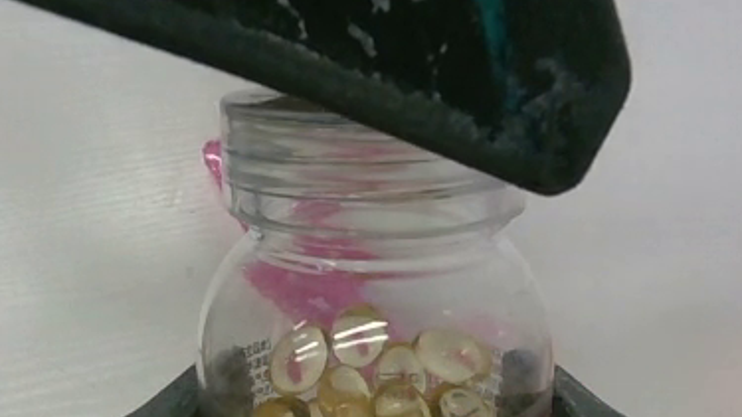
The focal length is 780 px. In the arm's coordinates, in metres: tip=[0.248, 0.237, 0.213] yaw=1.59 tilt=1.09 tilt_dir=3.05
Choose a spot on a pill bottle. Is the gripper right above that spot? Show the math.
Pill bottle: at (376, 368)
Where the gripper would land: (378, 360)
Gap right in the picture ≈ -0.013 m
Gap up in the picture ≈ -0.006 m
Picture right, in the arm's axes = (cos(yaw), sin(yaw)) = (cos(1.59), sin(1.59)) = (-0.019, 1.000)
Picture up, in the arm's axes = (-sin(yaw), cos(yaw)) = (-1.000, -0.019)
Move = gap right × picture right + gap up × picture up = -0.013 × (-0.019, 1.000) + (-0.006) × (-1.000, -0.019) = (0.006, -0.013) m
New position = tip + move = (0.248, 0.237) + (0.006, -0.013) = (0.254, 0.224) m
Distance to move = √(0.006² + (-0.013)²) = 0.014 m
Lined up (within 0.02 m)? 0.014 < 0.02, so yes
